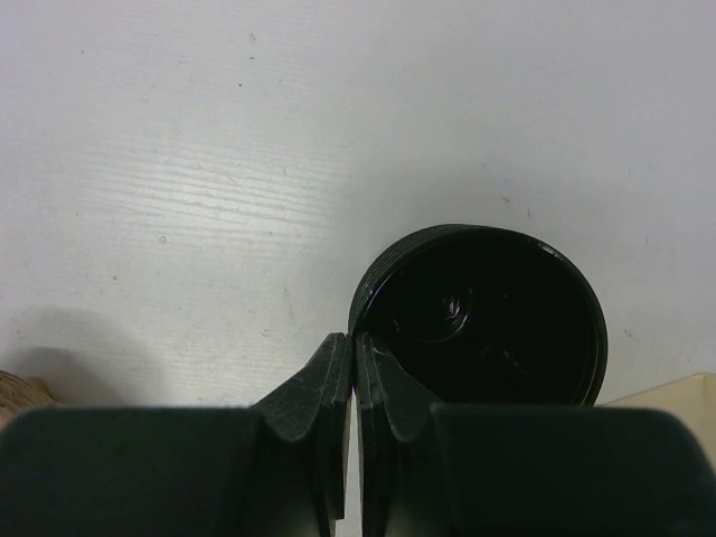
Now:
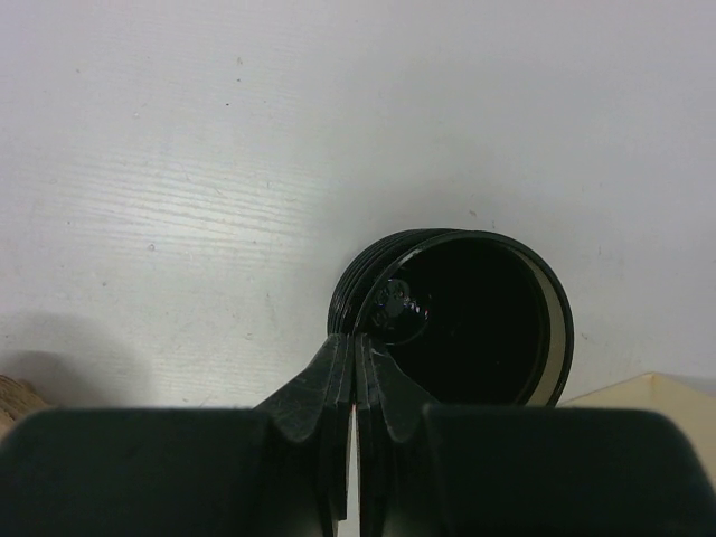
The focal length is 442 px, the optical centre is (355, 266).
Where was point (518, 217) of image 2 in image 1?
[556, 204]
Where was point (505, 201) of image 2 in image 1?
[542, 187]
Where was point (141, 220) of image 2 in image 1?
[151, 211]
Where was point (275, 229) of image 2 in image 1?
[293, 219]
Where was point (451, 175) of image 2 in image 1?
[483, 158]
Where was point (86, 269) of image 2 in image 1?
[96, 262]
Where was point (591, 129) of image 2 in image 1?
[640, 105]
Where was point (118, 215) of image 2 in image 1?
[127, 205]
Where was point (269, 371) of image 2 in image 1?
[287, 370]
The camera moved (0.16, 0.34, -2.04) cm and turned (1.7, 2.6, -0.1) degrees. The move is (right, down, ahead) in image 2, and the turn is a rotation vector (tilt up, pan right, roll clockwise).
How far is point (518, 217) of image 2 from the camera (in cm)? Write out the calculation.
Same point in image 1: (556, 204)
Lens distortion: small
Without the rotation = (556, 204) rotated by (-1.7, -2.6, 0.1) degrees = (532, 219)
Parallax in x = 532 - 518 = 14 px
Pixels from centre = 532 - 355 = 177 px
Depth = (focal length * move right - pixels from centre * move ahead) / parallax = (442 * 0.16 - 177 * (-2.04)) / 14 = (70.72 - (-361.08)) / 14 = 431.8 / 14 = 30.8 cm
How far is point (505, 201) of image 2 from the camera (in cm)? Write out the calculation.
Same point in image 1: (542, 187)
Lens distortion: small
Without the rotation = (542, 187) rotated by (-1.7, -2.6, 0.1) degrees = (518, 202)
Parallax in x = 518 - 505 = 13 px
Pixels from centre = 518 - 355 = 163 px
Depth = (focal length * move right - pixels from centre * move ahead) / parallax = (442 * 0.16 - 163 * (-2.04)) / 13 = (70.72 - (-332.52)) / 13 = 403.24 / 13 = 31.0 cm
